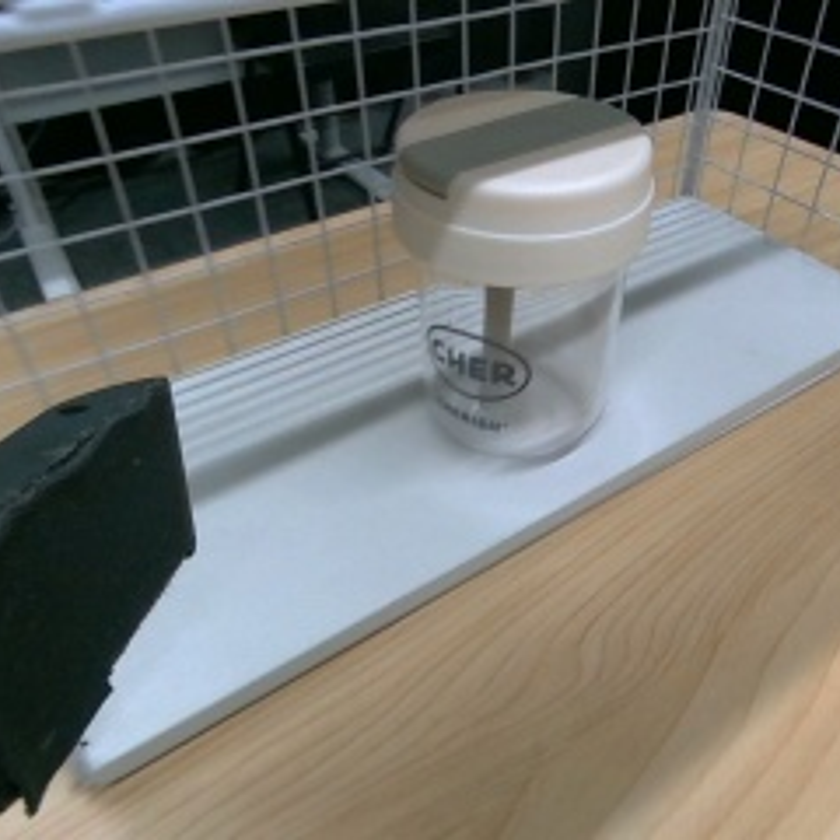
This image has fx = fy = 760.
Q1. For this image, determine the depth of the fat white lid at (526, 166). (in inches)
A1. Approximately 8.4 in.

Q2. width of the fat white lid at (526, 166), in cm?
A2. Somewhere near 7.6 cm.

